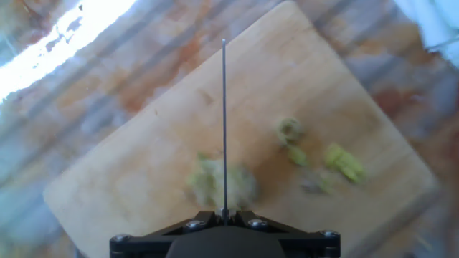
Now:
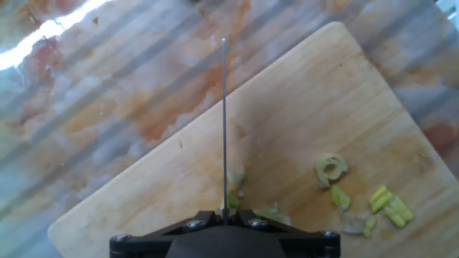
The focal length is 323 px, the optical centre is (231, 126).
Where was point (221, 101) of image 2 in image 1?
[190, 74]
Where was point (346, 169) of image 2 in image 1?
[302, 130]
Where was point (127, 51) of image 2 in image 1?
[108, 33]
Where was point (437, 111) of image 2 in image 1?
[384, 77]
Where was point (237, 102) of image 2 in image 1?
[204, 74]
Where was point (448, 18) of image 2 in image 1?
out of view
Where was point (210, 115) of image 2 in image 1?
[181, 85]
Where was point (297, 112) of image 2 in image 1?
[257, 81]
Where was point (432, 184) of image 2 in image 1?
[379, 140]
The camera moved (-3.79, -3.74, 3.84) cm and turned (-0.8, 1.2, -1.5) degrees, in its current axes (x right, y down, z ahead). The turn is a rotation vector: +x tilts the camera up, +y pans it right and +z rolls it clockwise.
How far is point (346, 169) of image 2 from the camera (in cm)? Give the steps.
In image 1: (302, 130)
Lens distortion: small
With the camera's turn undone = (302, 130) rotated by (0.8, -1.2, 1.5) degrees = (295, 127)
Shift in x = 295 - 346 = -51 px
Pixels from centre = 295 - 231 = 64 px
Depth = (focal length · move right - pixels from centre · move ahead) / shift = (323 · (-3.79) - 64 · 3.84) / (-51) = (-1224.17 - 245.76) / (-51) = -1469.93 / (-51) = 28.8 cm
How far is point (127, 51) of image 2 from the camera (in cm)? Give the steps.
In image 1: (108, 33)
Lens distortion: small
With the camera's turn undone = (108, 33) rotated by (0.8, -1.2, 1.5) degrees = (102, 24)
Shift in y = 24 - 51 = -27 px
Pixels from centre = 24 - 126 = -102 px
Depth = (focal length · move down - pixels from centre · move ahead) / shift = (323 · (-3.74) - (-102) · 3.84) / (-27) = (-1208.02 - (-391.68)) / (-27) = -816.34 / (-27) = 30.2 cm
